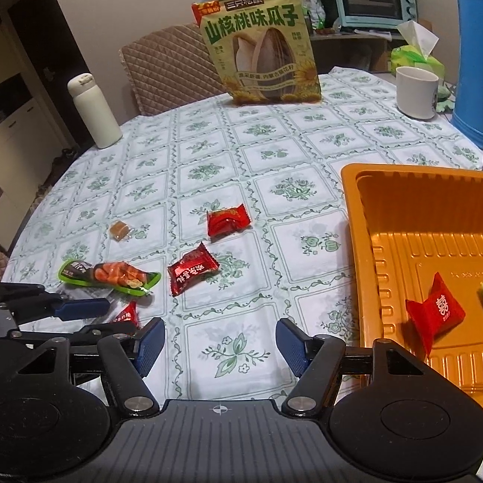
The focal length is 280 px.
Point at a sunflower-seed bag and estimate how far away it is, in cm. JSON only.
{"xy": [258, 44], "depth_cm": 38.5}
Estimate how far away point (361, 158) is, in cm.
31.9
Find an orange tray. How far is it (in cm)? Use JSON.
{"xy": [417, 222], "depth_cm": 22.4}
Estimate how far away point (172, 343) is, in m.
0.235
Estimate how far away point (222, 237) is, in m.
0.299
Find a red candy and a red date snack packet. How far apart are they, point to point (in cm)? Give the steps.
Red candy: at (196, 262), depth ≈ 26.7 cm
Red date snack packet: at (223, 222), depth ≈ 28.9 cm
Gap across the image ≈ 4.9 cm
Depth gap = 28.9 − 26.7 = 2.2 cm
Distance = √(gap across the image² + depth gap²) = √(4.9² + 2.2²) = 5.4 cm
